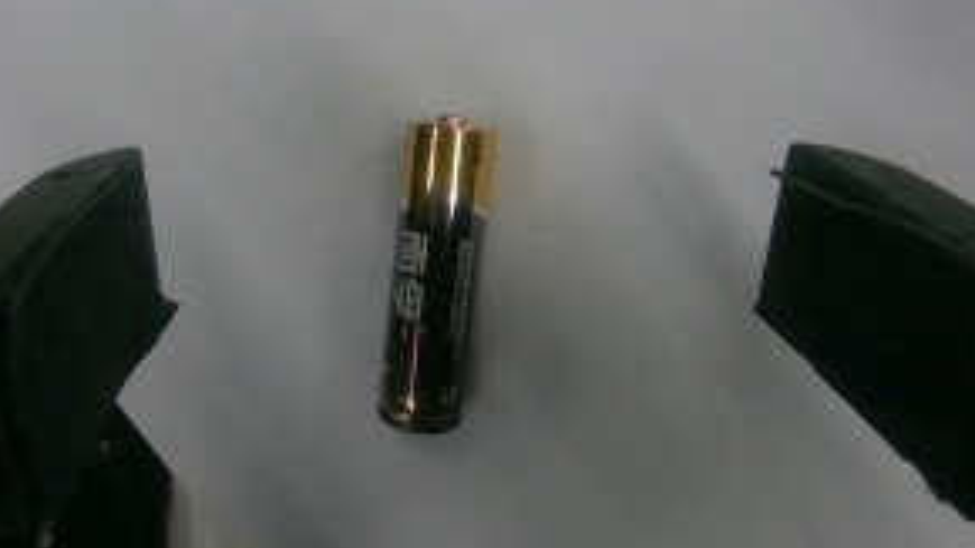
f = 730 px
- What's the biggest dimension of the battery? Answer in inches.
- 2.0 inches or so.
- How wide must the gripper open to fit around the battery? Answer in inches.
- That'd be about 0.5 inches.
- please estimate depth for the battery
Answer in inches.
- I'd estimate 4.4 inches.
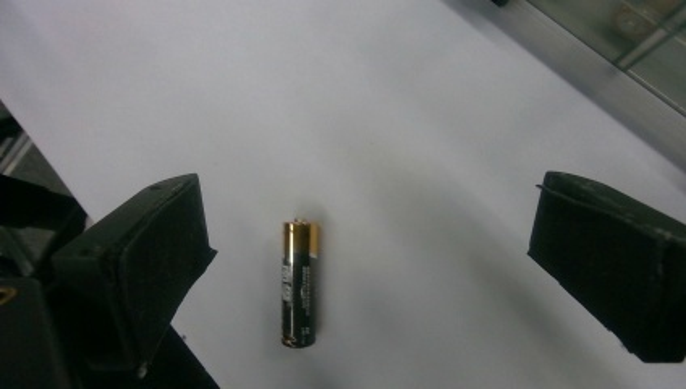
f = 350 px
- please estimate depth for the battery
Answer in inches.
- I'd estimate 5.5 inches.
